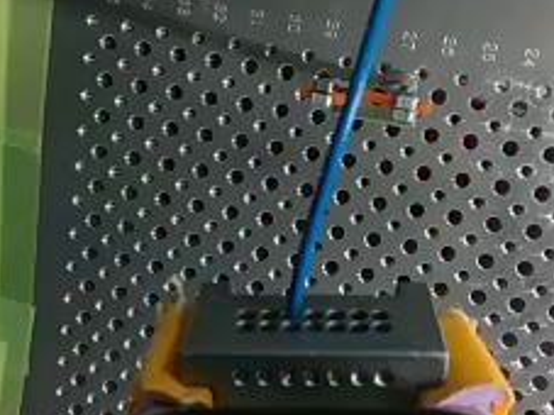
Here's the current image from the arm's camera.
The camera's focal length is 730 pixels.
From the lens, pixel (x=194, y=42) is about 396 mm away.
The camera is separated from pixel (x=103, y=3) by 403 mm.
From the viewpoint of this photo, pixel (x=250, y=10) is 387 mm away.
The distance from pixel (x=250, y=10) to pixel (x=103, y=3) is 81 mm.
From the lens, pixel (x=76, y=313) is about 441 mm away.
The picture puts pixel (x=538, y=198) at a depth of 374 mm.
